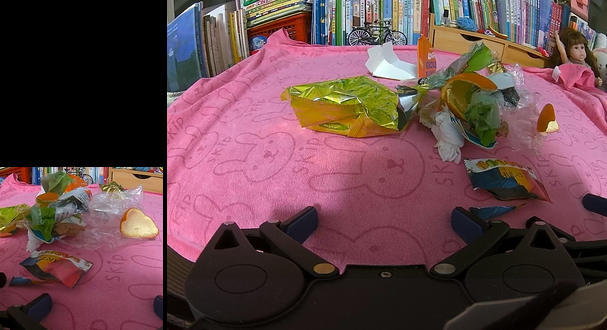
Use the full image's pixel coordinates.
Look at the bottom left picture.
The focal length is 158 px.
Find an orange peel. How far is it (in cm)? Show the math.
Location: (138, 226)
Edge pixels: (139, 209), (139, 238)
Size in the image = 238 − 209 = 29 px
Actual size ≈ 4.2 cm
Depth = focal length × actual size / size in the image = 158 × 4.2 / 29 = 22.9 cm
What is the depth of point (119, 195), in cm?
25.1
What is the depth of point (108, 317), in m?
0.136
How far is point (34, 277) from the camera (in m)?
0.176
